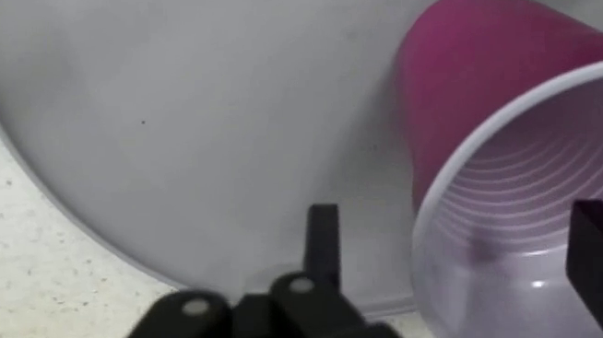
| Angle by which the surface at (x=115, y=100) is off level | 3 deg |
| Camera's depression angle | 61 deg |
